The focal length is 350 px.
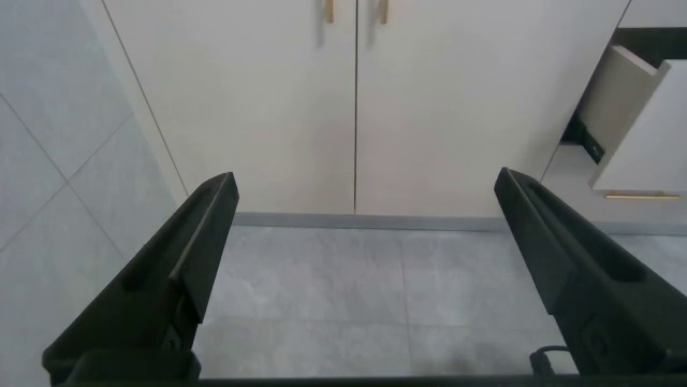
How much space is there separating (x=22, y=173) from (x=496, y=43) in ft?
2.403

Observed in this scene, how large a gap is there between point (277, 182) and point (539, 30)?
596mm

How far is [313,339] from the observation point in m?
0.789

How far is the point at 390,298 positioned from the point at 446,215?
25.5cm

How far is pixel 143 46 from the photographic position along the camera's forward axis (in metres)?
0.600

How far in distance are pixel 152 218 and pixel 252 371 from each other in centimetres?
39.9

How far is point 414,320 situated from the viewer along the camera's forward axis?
813mm

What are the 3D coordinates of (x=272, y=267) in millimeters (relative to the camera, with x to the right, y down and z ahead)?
(-184, 185, 924)

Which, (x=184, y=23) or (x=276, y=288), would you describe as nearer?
(x=184, y=23)

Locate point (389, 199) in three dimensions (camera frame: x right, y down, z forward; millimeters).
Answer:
(119, 4, 856)

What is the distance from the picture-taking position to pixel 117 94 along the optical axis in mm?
641

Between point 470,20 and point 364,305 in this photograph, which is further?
point 364,305

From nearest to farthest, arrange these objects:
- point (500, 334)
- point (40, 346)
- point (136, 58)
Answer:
point (40, 346) < point (136, 58) < point (500, 334)

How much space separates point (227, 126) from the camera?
71.4 centimetres

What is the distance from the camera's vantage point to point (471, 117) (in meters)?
0.682

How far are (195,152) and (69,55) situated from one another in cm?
28.2

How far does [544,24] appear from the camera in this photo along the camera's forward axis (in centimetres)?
55.3

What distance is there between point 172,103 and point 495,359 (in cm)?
86.6

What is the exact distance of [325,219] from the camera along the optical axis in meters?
0.982

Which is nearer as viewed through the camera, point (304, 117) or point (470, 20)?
point (470, 20)

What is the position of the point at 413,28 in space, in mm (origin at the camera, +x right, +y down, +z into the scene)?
(120, -279, 565)

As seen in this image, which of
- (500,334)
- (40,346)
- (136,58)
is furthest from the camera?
(500,334)

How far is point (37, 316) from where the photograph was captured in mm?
475
